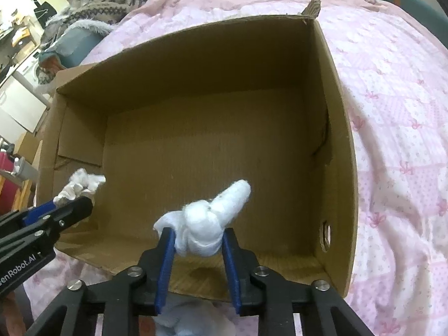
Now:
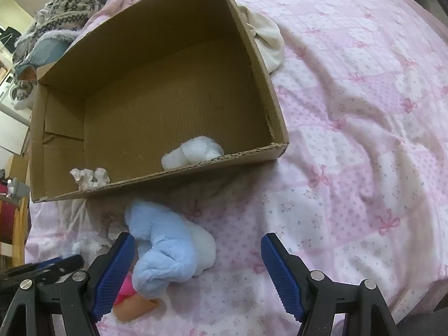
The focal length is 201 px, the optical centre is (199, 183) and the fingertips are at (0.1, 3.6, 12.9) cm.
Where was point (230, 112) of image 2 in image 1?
[276, 188]
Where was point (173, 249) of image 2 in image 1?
out of view
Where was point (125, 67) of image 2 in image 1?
[164, 94]
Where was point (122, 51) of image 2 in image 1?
[166, 76]
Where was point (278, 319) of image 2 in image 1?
out of view
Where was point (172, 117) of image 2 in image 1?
[209, 176]
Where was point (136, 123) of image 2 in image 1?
[164, 168]
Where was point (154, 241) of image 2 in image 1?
[178, 333]
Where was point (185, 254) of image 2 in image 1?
out of view
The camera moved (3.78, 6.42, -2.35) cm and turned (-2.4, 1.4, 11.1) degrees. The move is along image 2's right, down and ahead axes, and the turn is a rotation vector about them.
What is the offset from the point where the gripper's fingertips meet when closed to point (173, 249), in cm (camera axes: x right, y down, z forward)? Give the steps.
Same point in image 1: out of view, so can't triangulate
Depth ~ 14.0 cm
Right of the camera = (x - centre x) * depth / focal length = (173 - 199) * 14.0 / 201 = -1.8 cm
Down from the camera = (y - centre y) * depth / focal length = (249 - 183) * 14.0 / 201 = 4.6 cm
Offset = (right, down, depth) - fingertips = (-1.8, 4.6, 14.0) - (0.1, 3.6, 12.9) = (-1.9, 1.0, 1.1) cm
Between the fingers? maybe
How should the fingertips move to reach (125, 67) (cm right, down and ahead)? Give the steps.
Same point in image 1: (164, 94)
Lens distortion: too large to triangulate
Depth ~ 24.5 cm
Right of the camera ~ -10.8 cm
Down from the camera ~ -17.1 cm
Offset = (right, down, depth) - fingertips = (-10.8, -17.1, 24.5) - (0.1, 3.6, 12.9) = (-10.9, -20.7, 11.6) cm
Between the fingers? no
